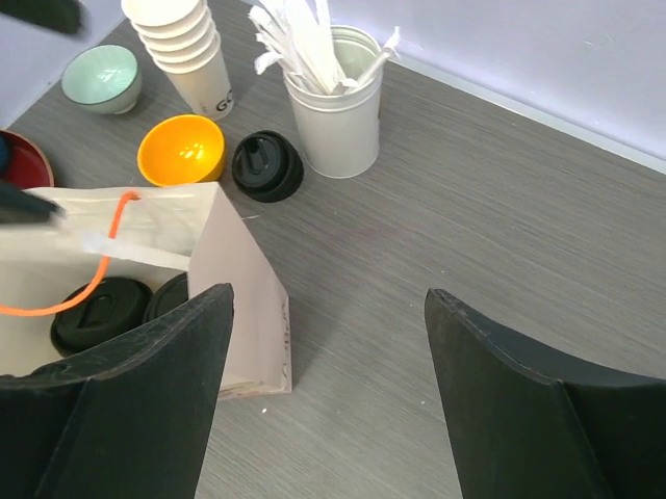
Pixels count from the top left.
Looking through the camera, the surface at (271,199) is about 534 millimetres away.
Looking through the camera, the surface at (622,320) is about 457 millimetres away.
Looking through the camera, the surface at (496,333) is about 98 millimetres away.
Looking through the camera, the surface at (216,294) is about 135 millimetres away.
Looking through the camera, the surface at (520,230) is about 506 millimetres away.
